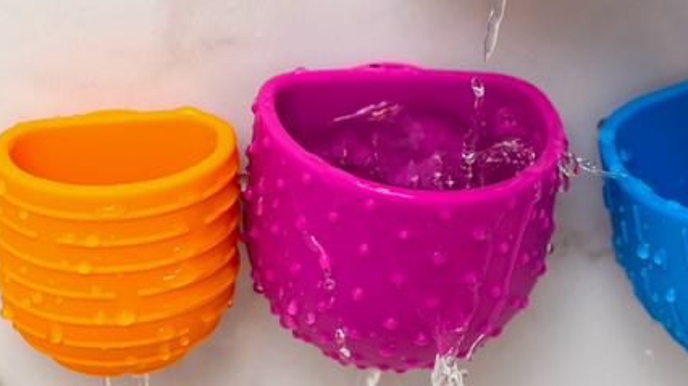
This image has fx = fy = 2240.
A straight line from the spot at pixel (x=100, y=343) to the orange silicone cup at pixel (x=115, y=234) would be 27 millimeters long.
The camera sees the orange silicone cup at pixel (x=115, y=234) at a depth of 484 millimeters.
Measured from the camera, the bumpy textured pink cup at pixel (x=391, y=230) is 483 millimeters away.
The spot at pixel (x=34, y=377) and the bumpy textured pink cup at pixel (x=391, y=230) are 114 millimeters apart.
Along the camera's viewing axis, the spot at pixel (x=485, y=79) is 522 millimeters out.
